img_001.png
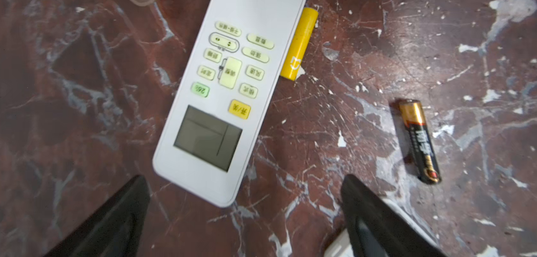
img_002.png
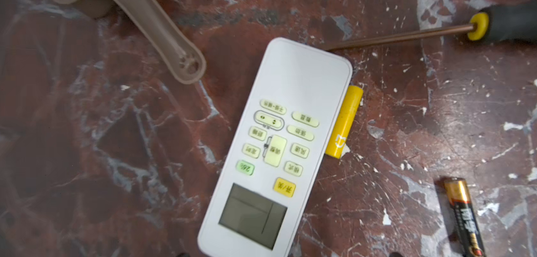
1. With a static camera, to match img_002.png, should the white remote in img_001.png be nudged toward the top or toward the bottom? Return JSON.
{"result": "toward the bottom"}
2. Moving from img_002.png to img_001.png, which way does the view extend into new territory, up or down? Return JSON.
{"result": "down"}
